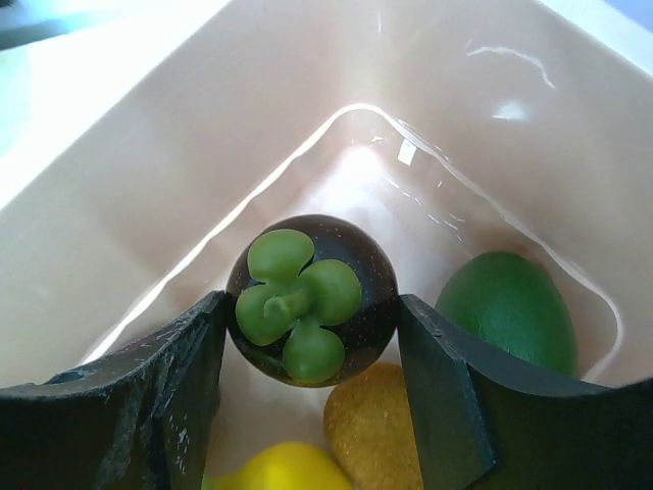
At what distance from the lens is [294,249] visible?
0.13 metres

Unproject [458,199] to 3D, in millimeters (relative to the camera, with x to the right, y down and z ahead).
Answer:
(66, -24, 198)

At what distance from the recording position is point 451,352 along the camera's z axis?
0.307ft

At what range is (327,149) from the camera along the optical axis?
0.700ft

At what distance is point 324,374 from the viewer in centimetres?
12.2

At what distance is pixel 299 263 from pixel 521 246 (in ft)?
0.39

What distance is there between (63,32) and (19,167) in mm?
110

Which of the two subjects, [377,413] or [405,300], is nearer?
[405,300]

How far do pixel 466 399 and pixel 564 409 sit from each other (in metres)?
0.03

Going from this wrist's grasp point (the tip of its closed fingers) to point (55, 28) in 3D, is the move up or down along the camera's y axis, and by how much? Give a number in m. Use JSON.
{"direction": "up", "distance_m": 0.185}

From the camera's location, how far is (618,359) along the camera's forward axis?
0.18 m

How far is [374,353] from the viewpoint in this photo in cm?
13.7

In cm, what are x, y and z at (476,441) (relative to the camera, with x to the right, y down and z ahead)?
(2.9, 3.8, 7.8)

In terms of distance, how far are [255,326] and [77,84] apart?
0.871ft

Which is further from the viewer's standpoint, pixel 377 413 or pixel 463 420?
pixel 377 413

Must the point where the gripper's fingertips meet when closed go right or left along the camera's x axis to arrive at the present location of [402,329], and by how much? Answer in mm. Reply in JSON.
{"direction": "right", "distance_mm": 31}

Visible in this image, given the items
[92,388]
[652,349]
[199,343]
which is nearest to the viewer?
[92,388]

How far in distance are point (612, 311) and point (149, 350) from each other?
18.0 cm

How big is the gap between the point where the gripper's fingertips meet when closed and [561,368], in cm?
10.7

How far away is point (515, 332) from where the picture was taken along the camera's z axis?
0.17 metres

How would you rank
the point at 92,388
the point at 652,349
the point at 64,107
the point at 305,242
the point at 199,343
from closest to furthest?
the point at 92,388, the point at 199,343, the point at 305,242, the point at 652,349, the point at 64,107

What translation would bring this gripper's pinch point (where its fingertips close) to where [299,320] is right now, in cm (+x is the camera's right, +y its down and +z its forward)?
(-0.5, 0.2, -2.6)

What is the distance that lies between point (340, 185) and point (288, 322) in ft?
0.44

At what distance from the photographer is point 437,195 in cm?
21.1

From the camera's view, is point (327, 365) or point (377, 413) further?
point (377, 413)

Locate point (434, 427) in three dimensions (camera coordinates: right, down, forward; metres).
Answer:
(0.028, 0.047, 0.105)

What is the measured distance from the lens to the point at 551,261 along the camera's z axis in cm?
17.9
